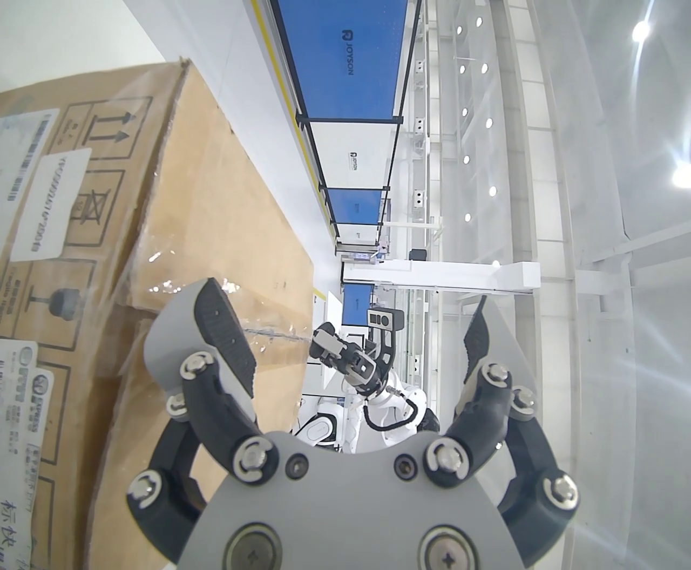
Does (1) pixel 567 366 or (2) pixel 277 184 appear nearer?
(2) pixel 277 184

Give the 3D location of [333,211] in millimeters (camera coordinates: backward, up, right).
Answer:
(-4664, 1333, -357)

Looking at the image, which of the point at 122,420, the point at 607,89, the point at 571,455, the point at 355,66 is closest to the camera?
the point at 122,420

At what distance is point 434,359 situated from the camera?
649.4cm

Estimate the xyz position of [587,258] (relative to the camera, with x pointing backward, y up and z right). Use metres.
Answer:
(-4.118, 0.451, 3.890)

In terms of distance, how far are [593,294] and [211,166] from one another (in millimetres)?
5525

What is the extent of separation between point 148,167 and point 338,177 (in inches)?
155.53

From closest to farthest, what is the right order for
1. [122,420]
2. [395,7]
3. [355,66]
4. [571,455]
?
[122,420], [395,7], [355,66], [571,455]

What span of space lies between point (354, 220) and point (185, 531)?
16.571 feet

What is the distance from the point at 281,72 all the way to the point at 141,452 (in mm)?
2908

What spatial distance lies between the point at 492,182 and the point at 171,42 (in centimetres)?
576.9

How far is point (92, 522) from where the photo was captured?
0.246 feet

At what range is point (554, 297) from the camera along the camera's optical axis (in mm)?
4375

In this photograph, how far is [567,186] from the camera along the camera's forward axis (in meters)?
4.32

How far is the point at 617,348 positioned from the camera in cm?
347.1

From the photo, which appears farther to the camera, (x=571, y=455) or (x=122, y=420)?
(x=571, y=455)

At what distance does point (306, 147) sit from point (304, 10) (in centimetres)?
147.2

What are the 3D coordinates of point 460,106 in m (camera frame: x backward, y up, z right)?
(-6.091, 4.350, 2.583)

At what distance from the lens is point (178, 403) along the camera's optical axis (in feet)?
0.25

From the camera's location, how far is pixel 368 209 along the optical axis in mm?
4504

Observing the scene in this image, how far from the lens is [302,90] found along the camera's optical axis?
8.003 feet

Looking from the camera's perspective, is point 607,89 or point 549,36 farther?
point 549,36

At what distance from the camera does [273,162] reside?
230.1 cm
